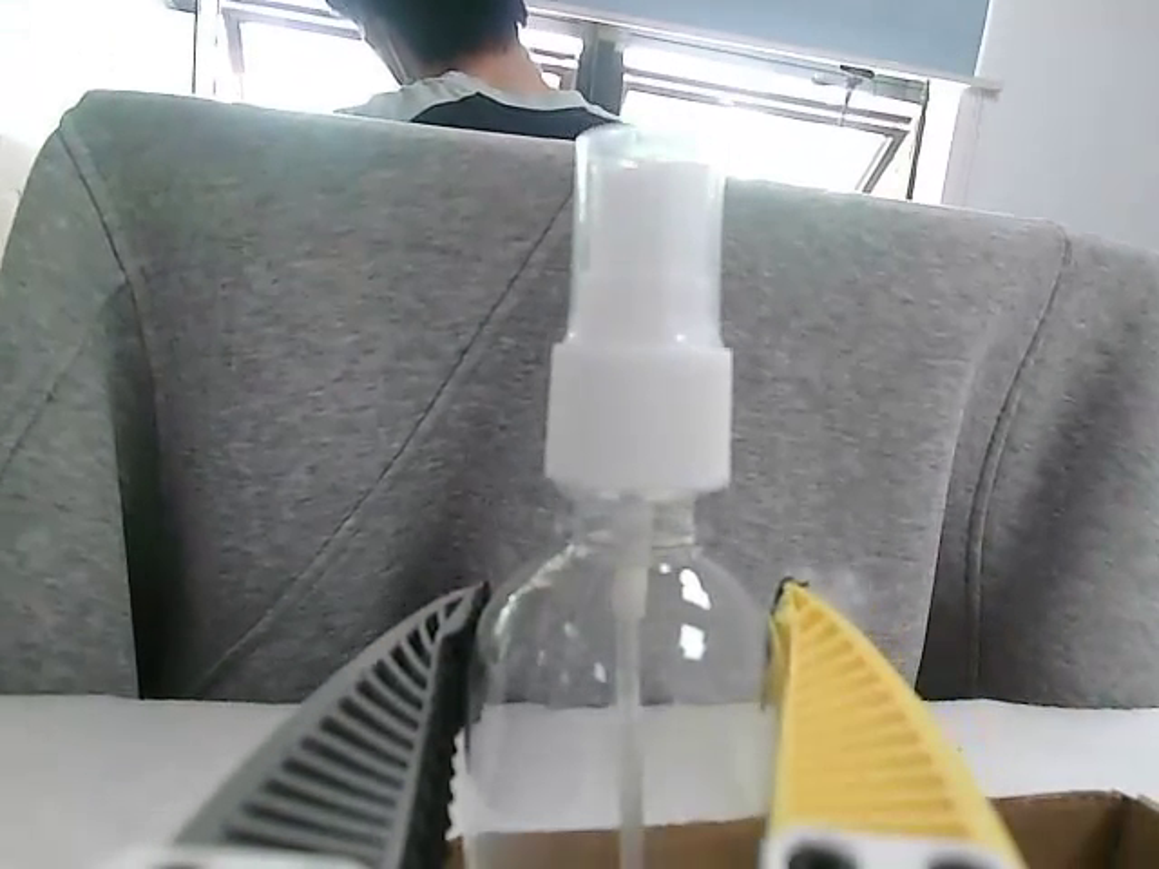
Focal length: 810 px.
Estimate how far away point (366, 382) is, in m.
0.299
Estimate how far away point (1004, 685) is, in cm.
37.9
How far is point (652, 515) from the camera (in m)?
0.103
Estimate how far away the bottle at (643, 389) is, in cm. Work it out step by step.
Physical span ~ 8.4 cm
Endpoints: (609, 831), (663, 136)
Apparent span = sqrt((663 - 609)**2 + (831 - 136)**2) = 697 px
Depth = focal length * physical span / apparent span = 810 * 8.4 / 697 = 9.8 cm
